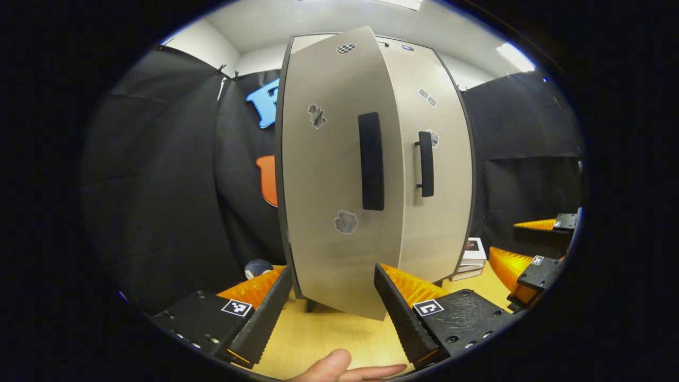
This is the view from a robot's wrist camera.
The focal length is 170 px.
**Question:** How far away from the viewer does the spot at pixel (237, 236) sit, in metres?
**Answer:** The spot at pixel (237, 236) sits about 0.859 m away.

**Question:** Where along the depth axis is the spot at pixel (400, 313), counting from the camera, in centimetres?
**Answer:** It's about 7.2 cm away.

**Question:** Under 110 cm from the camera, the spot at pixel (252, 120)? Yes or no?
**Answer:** Yes

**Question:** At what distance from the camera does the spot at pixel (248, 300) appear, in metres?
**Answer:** The camera is 0.075 m from the spot at pixel (248, 300).

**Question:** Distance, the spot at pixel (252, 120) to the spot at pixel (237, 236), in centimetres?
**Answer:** Looks like 77.4 cm.

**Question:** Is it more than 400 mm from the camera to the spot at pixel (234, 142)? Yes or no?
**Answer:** Yes

